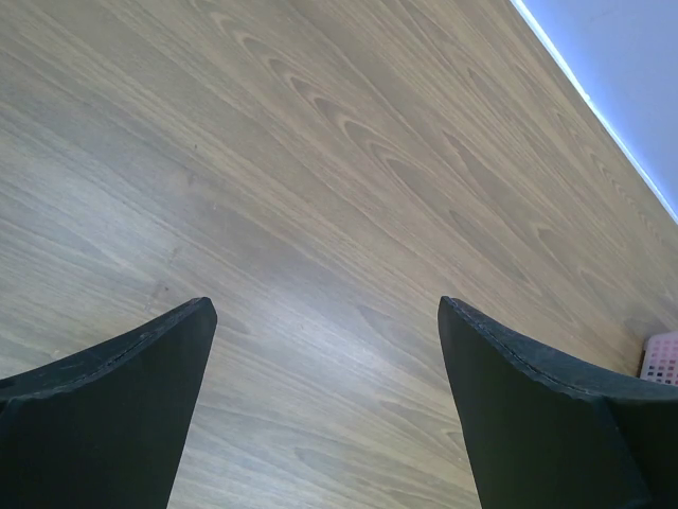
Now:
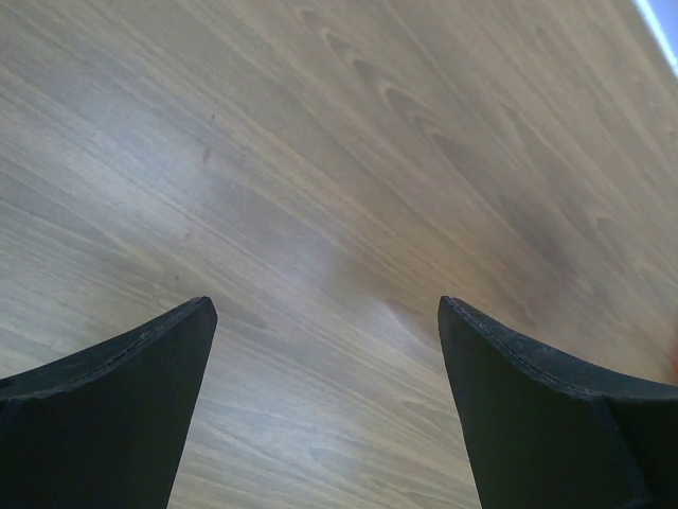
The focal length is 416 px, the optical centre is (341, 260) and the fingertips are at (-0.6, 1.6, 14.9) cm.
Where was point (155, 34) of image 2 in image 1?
[145, 79]
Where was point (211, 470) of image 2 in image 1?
[201, 472]
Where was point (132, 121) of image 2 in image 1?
[126, 152]
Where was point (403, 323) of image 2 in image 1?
[374, 327]
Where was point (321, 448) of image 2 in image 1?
[306, 448]
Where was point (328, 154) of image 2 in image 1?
[298, 177]
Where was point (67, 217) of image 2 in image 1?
[67, 236]
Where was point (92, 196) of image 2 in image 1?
[90, 217]
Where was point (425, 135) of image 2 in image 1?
[381, 160]
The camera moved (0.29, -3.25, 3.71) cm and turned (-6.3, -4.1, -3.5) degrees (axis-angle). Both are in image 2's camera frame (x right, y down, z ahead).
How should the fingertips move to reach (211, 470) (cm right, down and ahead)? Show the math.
In image 1: (201, 472)
Lens distortion: small
With the camera's turn undone = (201, 472) rotated by (6.3, 4.1, 3.5) degrees = (229, 406)
Parallax in y = 406 - 470 = -64 px
Pixels from centre = 406 - 260 = 146 px
Depth = (focal length * move down - pixels from centre * move ahead) / parallax = (416 * (-3.25) - 146 * 3.71) / (-64) = (-1352 - 541.66) / (-64) = -1893.66 / (-64) = 29.6 cm
Right of the camera ~ -9.4 cm
Down from the camera ~ 15.1 cm
From the fingertips = (right, down, depth) - fingertips = (-9.4, 15.1, 29.6) - (-0.6, 1.6, 14.9) = (-8.8, 13.5, 14.7) cm
Between the fingers? no
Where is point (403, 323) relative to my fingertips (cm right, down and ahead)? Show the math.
In image 1: (374, 327)
Lens distortion: small
With the camera's turn undone = (374, 327) rotated by (6.3, 4.1, 3.5) degrees = (401, 284)
Parallax in y = 284 - 323 = -39 px
Pixels from centre = 284 - 260 = 24 px
Depth = (focal length * move down - pixels from centre * move ahead) / parallax = (416 * (-3.25) - 24 * 3.71) / (-39) = (-1352 - 89.04) / (-39) = -1441.04 / (-39) = 36.9 cm
Right of the camera = (x - centre x) * depth / focal length = (403 - 341) * 36.9 / 416 = 5.5 cm
Down from the camera = (y - centre y) * depth / focal length = (323 - 260) * 36.9 / 416 = 5.6 cm
From the fingertips = (right, down, depth) - fingertips = (5.5, 5.6, 36.9) - (-0.6, 1.6, 14.9) = (6.1, 4.0, 22.0) cm
Between the fingers? no
